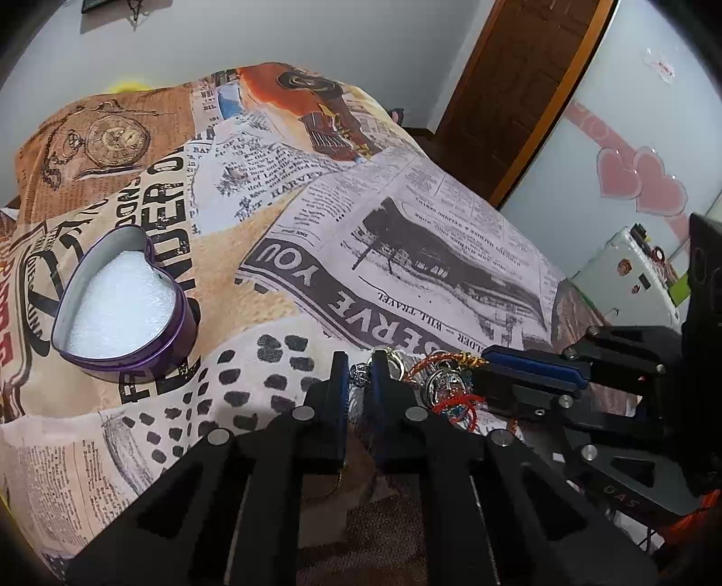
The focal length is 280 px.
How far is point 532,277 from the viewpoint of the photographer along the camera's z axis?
244 mm

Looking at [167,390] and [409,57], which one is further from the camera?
[409,57]

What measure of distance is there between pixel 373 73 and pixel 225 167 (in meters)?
1.60

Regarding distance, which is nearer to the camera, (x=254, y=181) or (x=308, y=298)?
(x=308, y=298)

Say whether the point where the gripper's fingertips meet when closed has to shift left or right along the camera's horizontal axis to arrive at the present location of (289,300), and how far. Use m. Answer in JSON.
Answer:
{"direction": "left", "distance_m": 0.036}

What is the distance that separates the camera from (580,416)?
0.08 meters

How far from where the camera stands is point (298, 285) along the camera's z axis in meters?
0.14

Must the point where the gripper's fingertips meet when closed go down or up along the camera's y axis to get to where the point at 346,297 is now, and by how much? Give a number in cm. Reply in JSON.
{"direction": "up", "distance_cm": 3.1}

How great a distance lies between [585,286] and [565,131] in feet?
2.08

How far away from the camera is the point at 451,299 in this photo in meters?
0.17

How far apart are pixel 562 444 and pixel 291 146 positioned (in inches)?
13.81

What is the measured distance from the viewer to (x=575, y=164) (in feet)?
2.54

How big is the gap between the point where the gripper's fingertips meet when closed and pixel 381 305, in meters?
0.04

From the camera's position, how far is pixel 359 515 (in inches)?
3.25

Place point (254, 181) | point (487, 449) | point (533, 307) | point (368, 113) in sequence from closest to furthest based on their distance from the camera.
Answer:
point (487, 449), point (533, 307), point (254, 181), point (368, 113)

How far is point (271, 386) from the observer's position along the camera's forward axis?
11.2 cm

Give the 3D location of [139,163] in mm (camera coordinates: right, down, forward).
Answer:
(-352, -200, 297)

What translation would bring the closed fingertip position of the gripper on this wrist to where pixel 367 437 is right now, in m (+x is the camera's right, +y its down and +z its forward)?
(0.003, 0.029, -0.022)

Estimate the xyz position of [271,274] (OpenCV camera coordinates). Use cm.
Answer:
(-4.9, -0.8, 14.5)

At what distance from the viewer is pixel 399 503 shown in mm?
87

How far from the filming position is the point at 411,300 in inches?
6.45

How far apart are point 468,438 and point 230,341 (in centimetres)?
10.9

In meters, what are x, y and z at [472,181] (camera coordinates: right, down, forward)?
(0.804, -0.788, 1.794)

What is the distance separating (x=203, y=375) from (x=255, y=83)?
64.7 cm

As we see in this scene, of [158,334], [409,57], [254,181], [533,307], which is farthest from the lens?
[409,57]

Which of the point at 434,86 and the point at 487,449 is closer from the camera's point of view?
the point at 487,449

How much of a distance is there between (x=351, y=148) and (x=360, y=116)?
0.20m
